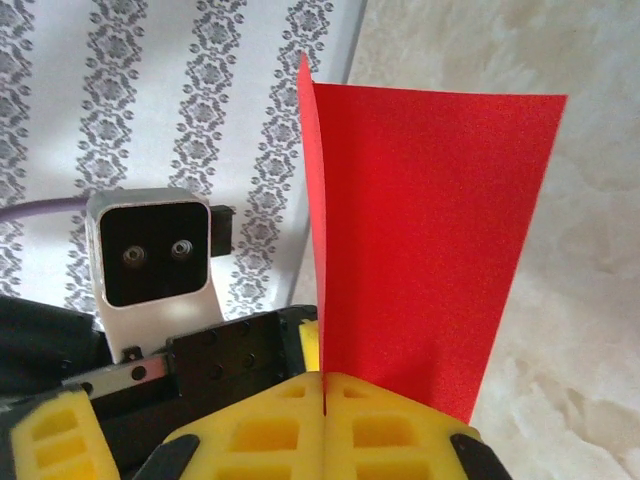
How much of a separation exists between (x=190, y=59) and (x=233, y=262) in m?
0.34

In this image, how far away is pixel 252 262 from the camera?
72.6 cm

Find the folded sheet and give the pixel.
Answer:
(420, 220)

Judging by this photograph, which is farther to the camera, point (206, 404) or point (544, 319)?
point (544, 319)

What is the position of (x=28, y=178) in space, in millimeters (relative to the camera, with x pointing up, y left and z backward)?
(99, 438, -584)

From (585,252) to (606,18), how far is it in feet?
0.44

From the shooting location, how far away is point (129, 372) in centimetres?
16.0

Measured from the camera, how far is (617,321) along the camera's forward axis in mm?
192

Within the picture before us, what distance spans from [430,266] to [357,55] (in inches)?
21.72

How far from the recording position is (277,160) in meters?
0.68

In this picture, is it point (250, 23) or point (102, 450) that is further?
point (250, 23)

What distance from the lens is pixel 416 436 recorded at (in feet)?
0.21

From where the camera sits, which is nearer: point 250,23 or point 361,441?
point 361,441

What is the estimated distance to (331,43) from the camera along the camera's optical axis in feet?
2.11

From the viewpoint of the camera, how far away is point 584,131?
8.79 inches

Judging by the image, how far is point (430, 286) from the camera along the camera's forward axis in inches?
4.55

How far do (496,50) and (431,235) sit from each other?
0.26 meters

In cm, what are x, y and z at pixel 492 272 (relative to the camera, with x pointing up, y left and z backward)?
(-0.8, -5.1, -11.5)
